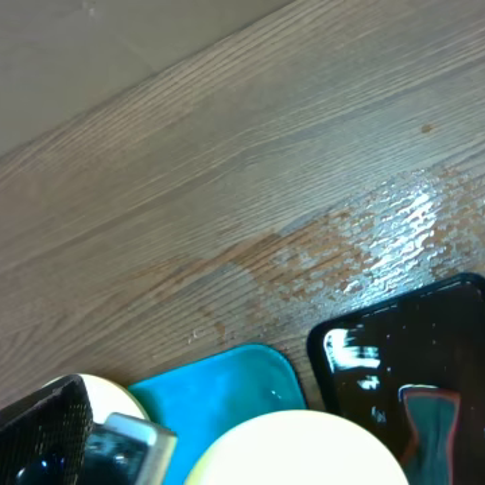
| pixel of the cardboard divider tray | Not in the image |
| dark tray pixel | <476, 338> |
